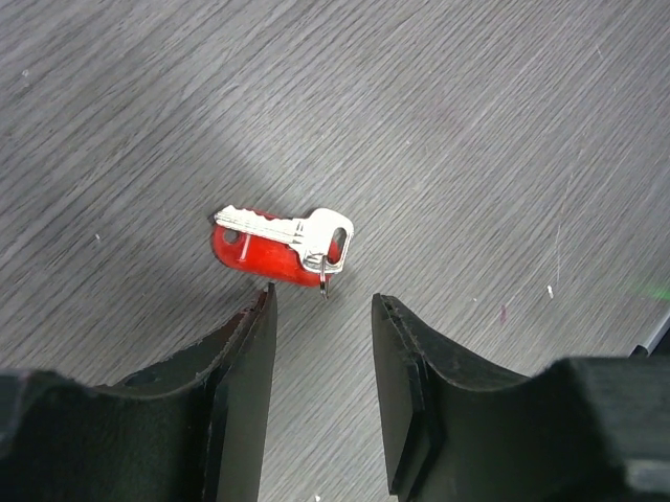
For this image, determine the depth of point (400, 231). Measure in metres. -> It's roughly 0.176 m from the lens.
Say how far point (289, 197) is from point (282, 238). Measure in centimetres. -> They're about 1.6 cm apart.
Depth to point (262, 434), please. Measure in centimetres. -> The depth is 11.5 cm.
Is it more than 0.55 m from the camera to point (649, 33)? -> No.
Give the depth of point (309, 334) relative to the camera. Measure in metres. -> The depth is 0.166 m.
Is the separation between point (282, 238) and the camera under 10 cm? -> No.
